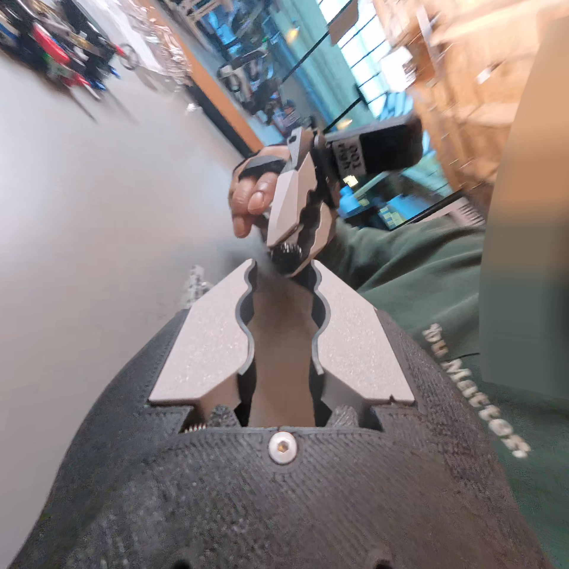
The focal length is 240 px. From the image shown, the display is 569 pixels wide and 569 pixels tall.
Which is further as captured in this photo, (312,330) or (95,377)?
(312,330)

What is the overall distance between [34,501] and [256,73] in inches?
35.45

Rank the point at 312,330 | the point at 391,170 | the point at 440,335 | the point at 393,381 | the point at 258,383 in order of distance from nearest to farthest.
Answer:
the point at 393,381, the point at 258,383, the point at 391,170, the point at 440,335, the point at 312,330

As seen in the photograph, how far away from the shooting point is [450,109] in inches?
166.00

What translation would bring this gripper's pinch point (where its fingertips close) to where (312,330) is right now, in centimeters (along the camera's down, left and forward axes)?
(8.3, -4.2, 20.6)

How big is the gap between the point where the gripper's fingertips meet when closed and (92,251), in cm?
12.5

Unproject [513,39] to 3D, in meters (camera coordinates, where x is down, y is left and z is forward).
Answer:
(-2.895, -2.702, 2.821)

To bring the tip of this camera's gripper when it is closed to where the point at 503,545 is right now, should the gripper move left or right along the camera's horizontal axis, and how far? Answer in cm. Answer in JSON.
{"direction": "right", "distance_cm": 3.6}

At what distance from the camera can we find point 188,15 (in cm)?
91.8

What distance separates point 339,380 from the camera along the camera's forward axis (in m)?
0.07

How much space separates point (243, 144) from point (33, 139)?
532 millimetres

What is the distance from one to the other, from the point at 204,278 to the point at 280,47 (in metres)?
6.32

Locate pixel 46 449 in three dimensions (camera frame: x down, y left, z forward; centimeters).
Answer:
(6.5, 9.4, 9.4)

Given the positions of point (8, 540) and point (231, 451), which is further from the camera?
point (8, 540)

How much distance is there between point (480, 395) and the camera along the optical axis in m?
0.23

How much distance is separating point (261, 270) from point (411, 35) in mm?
5645

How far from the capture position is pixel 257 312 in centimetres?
26.9

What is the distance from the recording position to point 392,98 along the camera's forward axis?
4657mm

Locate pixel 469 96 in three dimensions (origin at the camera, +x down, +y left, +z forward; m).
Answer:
(-3.043, -2.990, 3.857)

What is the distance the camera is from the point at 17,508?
82 mm

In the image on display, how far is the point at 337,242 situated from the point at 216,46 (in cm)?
548.0

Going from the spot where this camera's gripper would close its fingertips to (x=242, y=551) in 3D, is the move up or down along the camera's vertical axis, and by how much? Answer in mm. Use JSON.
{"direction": "down", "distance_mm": 57}

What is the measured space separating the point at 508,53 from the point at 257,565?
16.371ft

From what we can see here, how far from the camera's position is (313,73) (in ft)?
15.47

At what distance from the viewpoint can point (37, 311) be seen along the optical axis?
4.56 inches

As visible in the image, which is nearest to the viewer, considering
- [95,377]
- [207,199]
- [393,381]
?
[393,381]

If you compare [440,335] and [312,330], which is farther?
[312,330]
